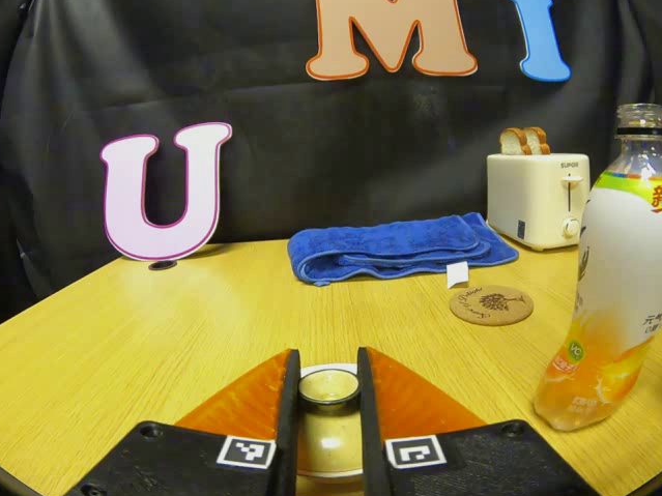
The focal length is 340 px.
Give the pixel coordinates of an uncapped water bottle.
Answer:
[627, 274]

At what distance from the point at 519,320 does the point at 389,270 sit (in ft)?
0.659

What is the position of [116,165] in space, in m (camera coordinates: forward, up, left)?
(0.607, 0.195, 0.481)

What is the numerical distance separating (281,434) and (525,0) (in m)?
0.946

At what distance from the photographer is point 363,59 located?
0.538 meters

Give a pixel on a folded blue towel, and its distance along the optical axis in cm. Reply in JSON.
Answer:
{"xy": [399, 245], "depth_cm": 48.4}

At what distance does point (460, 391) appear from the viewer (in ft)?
0.645

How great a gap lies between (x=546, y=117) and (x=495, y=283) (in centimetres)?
51.7

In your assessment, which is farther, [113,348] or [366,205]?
[366,205]

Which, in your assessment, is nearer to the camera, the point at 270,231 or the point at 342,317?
the point at 342,317

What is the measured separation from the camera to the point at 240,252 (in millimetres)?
630

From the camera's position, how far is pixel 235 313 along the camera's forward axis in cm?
36.6

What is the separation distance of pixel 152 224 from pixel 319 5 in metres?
0.612

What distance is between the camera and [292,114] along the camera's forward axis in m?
0.597

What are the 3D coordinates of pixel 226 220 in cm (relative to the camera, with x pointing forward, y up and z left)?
(68.0, 6.4, 22.3)

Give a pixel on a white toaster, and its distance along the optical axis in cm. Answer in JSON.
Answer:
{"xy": [537, 186], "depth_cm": 41.0}

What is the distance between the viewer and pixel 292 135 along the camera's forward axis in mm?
615

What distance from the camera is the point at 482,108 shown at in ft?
1.923

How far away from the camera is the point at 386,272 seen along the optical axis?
1.431ft

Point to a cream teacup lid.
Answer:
(328,448)

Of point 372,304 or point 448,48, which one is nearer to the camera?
point 372,304

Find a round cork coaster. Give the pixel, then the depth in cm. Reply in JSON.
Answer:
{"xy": [491, 305], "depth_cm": 30.6}
